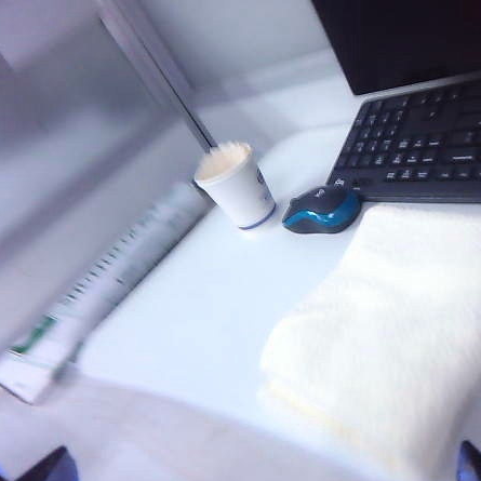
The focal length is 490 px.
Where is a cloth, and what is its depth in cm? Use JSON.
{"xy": [400, 325], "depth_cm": 34.1}
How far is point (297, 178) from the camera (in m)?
0.683
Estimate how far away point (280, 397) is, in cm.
35.7
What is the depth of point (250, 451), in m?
0.426
